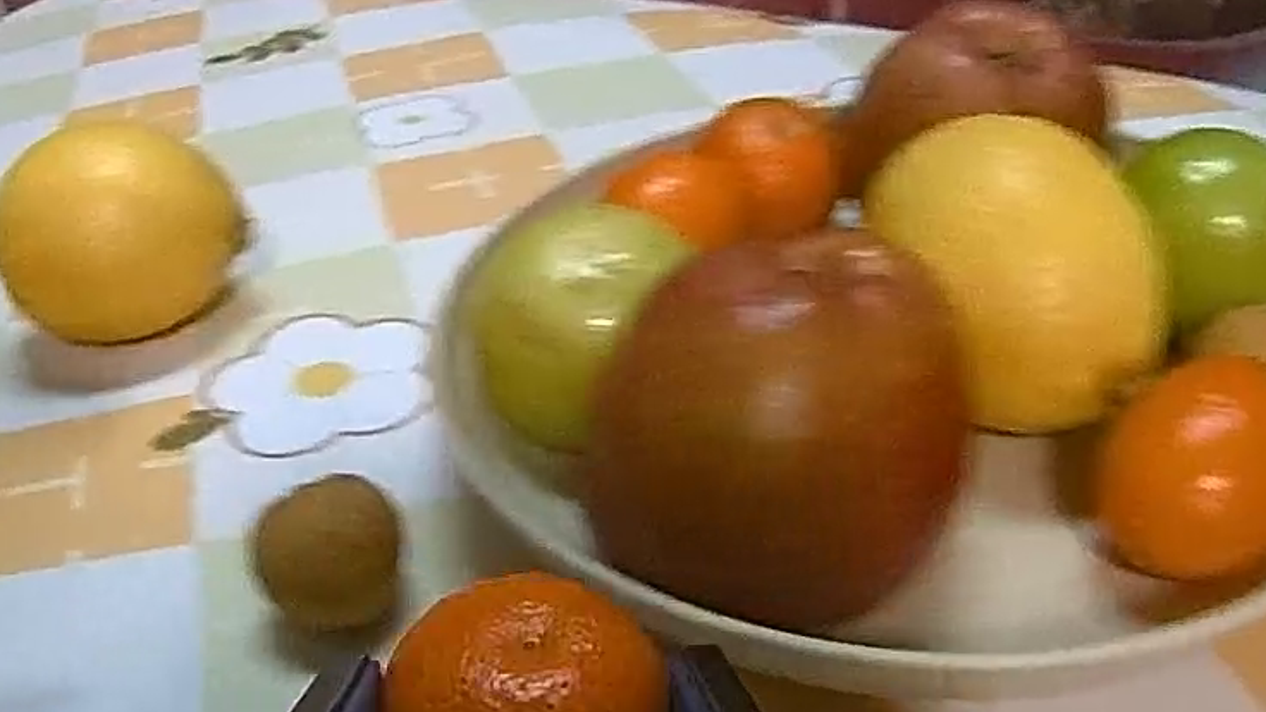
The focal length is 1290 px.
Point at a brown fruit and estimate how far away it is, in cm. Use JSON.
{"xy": [780, 405], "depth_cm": 17.5}
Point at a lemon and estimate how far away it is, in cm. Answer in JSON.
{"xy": [1038, 250], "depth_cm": 20.5}
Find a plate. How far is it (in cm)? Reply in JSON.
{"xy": [1019, 599], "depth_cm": 20.1}
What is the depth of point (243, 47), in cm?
50.1
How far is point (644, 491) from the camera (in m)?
0.18
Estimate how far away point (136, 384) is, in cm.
29.9
